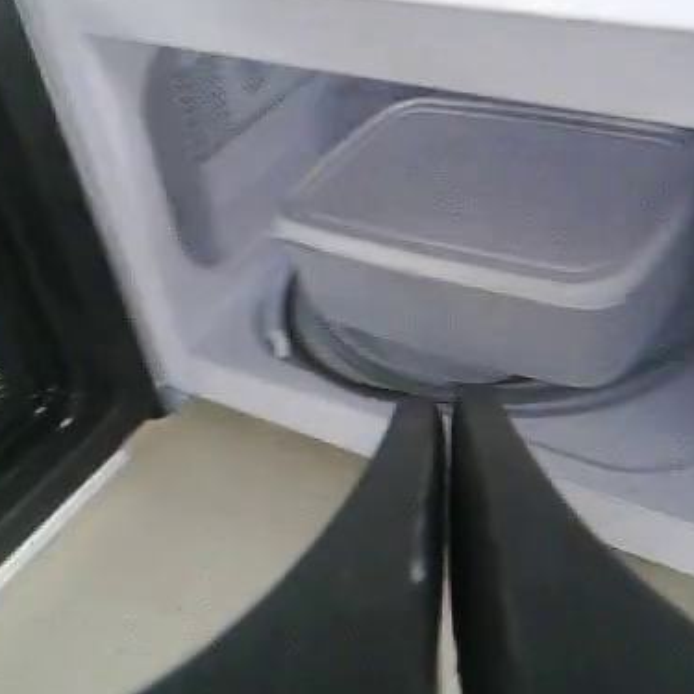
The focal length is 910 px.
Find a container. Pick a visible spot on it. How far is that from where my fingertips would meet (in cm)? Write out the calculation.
Where the fingertips would meet: at (440, 459), depth ≈ 12.0 cm
Container: at (504, 237), depth ≈ 40.1 cm
Forward = object depth - fingertip depth = 40.1 - 12.0 = 28.1 cm
Right of the fingertips ≈ 2.7 cm
Down from the fingertips ≈ -2.3 cm
Distance = sqrt(forward^2 + right^2 + down^2) = sqrt(28.1^2 + 2.7^2 + (-2.3)^2) = 28.3 cm
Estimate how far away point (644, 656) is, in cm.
6.3
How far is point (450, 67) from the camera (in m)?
0.289
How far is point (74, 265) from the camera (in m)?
0.409
